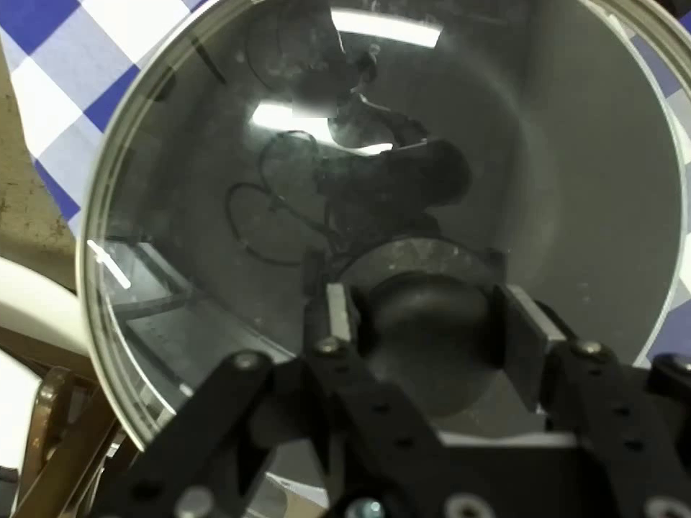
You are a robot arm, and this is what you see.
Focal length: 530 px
<question>Give the pixel coordinates of the lid.</question>
<answer>[209, 188]</answer>
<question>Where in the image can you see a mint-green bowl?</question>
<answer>Not in the image.</answer>
